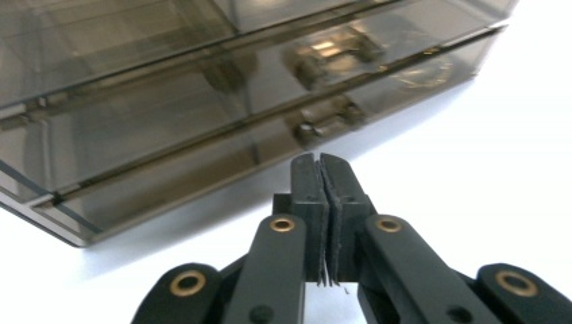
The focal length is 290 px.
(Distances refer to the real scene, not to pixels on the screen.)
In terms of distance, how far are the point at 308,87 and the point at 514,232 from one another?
11.3 centimetres

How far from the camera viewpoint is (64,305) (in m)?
0.113

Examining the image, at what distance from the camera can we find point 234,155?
0.131m

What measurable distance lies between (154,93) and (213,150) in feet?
0.121

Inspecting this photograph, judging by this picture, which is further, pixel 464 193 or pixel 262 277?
pixel 464 193

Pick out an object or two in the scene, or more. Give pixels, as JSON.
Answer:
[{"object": "small latch", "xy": [321, 122]}]

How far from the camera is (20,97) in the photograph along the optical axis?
0.074 m

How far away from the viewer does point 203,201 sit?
0.449ft

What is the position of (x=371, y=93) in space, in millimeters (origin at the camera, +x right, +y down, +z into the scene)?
(43, -34, 147)

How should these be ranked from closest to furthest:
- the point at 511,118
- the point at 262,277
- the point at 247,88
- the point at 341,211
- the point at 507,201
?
1. the point at 262,277
2. the point at 341,211
3. the point at 247,88
4. the point at 507,201
5. the point at 511,118

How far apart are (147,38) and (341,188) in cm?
6.7

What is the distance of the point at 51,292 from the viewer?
11.5 cm

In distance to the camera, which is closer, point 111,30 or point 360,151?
point 111,30

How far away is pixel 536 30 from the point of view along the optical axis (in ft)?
0.715

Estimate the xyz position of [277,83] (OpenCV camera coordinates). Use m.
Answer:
(-0.003, -0.030, 0.110)

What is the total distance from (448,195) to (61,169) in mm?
158

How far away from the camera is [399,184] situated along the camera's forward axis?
14.4 centimetres

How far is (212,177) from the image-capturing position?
0.445ft
